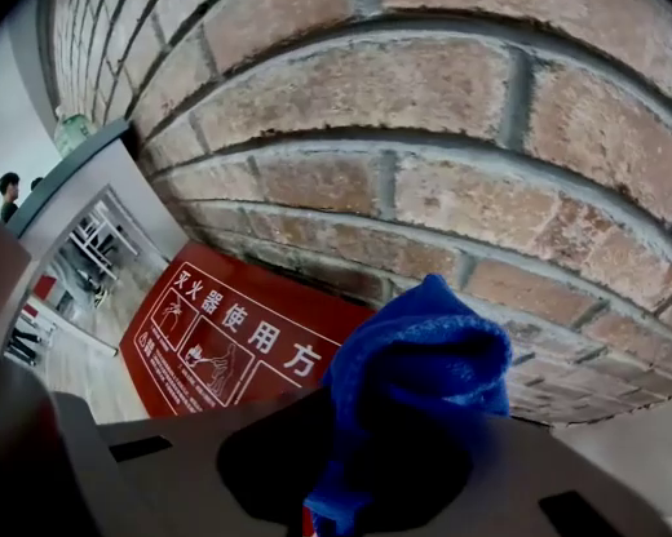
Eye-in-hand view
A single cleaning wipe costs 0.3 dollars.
How far away from the viewer does the point at (x=415, y=147) sit (centimeters)? Leave out the unit.

9.5

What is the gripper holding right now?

a blue cloth

checking depth order, the point at (x=370, y=125) or the point at (x=211, y=355) nearer the camera?

point at (x=370, y=125)

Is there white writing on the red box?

yes

Find which of the red fire extinguisher box near (x=210, y=331) and the point at (x=194, y=288) lies farther from the camera.

point at (x=194, y=288)

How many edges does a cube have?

12

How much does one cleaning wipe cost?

0.3 dollars

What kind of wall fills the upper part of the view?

a brick wall

